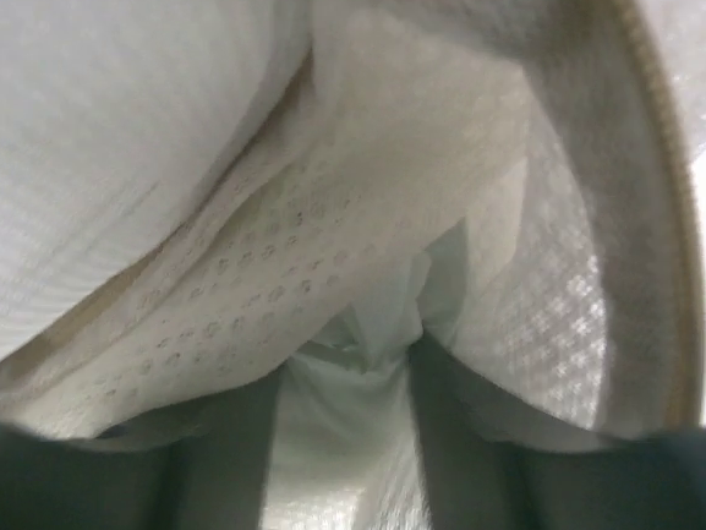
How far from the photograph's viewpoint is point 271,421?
0.411 feet

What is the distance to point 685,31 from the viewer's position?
0.336 ft

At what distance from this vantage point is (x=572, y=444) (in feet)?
0.201

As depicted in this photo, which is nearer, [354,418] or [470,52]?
[470,52]

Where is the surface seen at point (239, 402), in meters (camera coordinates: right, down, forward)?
(-0.022, 0.027, 0.093)

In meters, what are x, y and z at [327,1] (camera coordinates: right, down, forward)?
(-0.005, -0.052, 0.095)

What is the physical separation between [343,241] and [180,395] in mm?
46

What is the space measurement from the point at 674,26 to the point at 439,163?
0.181 feet

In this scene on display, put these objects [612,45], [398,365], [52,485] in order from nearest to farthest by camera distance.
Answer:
[52,485] < [612,45] < [398,365]

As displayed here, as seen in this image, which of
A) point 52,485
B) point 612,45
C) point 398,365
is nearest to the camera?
point 52,485

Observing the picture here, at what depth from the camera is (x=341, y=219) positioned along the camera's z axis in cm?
10.5

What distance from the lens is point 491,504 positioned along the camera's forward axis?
6.2 centimetres

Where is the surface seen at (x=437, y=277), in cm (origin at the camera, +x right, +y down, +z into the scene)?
(2.3, 0.3, 13.0)

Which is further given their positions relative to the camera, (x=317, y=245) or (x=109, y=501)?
(x=317, y=245)

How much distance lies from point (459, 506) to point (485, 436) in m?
0.020

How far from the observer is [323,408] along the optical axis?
13.3 centimetres

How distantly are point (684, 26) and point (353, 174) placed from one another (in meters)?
0.076

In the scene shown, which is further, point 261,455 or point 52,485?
point 261,455

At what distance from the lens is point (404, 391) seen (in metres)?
0.140

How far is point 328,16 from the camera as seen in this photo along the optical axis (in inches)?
3.79

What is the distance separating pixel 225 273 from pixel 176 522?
0.054 m

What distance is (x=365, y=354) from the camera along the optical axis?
5.04 inches

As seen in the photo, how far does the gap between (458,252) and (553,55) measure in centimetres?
5.1
